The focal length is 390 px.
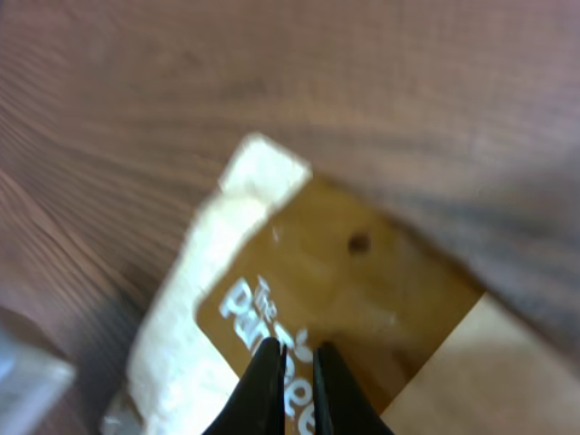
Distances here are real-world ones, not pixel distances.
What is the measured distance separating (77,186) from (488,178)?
227mm

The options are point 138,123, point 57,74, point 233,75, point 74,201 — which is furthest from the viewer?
point 57,74

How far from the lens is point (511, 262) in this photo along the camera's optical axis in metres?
0.113

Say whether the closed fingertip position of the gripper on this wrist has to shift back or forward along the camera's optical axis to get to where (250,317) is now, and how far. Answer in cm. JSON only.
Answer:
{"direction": "forward", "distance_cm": 3.2}

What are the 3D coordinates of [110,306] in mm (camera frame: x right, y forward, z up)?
(-95, 212, -47)

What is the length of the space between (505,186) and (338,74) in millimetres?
76

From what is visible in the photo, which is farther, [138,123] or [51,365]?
[138,123]

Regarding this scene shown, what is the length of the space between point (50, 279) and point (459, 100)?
0.816ft

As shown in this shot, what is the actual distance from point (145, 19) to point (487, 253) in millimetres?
217

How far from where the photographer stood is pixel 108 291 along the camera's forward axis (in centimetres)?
21.5

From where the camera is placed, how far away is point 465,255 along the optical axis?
12.0 centimetres

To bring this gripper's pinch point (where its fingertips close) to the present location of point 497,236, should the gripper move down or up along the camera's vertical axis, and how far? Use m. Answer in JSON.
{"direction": "up", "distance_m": 0.029}

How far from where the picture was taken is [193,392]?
14.1 cm

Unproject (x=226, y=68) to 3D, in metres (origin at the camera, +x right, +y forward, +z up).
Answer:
(-0.030, 0.186, 0.071)

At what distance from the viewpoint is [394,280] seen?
4.67 inches

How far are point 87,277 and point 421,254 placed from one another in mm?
188

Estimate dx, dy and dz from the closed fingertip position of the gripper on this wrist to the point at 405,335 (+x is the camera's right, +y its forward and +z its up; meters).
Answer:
(0.030, 0.021, -0.001)

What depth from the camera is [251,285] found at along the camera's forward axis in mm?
130

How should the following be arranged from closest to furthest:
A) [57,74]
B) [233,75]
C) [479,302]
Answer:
[479,302] < [233,75] < [57,74]

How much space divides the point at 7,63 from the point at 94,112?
0.139m

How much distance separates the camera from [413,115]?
13.4 cm

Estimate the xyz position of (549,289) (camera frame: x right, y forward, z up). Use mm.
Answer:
(74, 107, -20)

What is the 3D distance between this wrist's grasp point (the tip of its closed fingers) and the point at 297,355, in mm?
22

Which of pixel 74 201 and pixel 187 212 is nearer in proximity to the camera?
pixel 187 212

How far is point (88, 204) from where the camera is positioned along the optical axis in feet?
0.768

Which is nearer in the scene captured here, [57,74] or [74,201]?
[74,201]

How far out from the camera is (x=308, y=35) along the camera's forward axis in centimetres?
16.2
